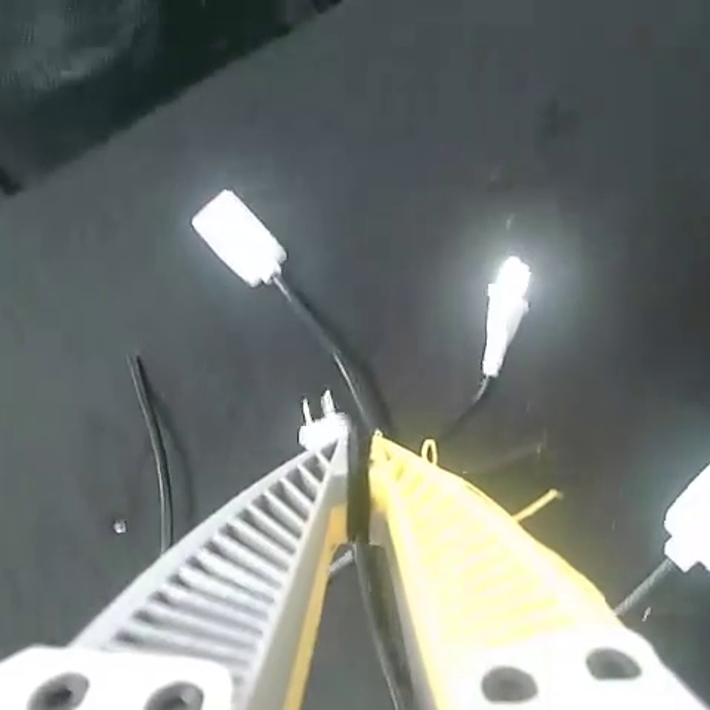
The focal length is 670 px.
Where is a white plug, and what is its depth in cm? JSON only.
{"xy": [509, 287], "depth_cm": 33.7}
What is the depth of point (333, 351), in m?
0.35
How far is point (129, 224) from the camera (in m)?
0.44
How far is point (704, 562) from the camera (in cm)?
27.3
